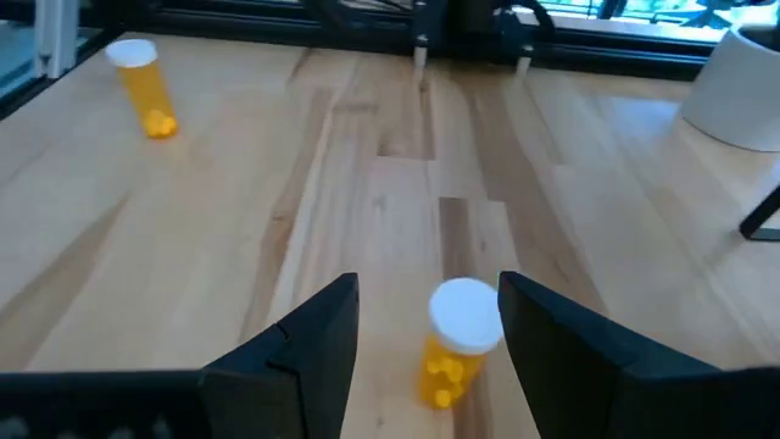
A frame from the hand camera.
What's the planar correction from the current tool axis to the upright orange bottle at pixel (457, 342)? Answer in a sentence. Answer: Adjust 0.008m right and 0.024m down.
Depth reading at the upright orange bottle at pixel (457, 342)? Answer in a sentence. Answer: Its depth is about 0.124m.
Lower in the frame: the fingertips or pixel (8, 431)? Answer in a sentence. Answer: Pixel (8, 431) is lower in the frame.
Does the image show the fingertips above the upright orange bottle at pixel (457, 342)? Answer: Yes.
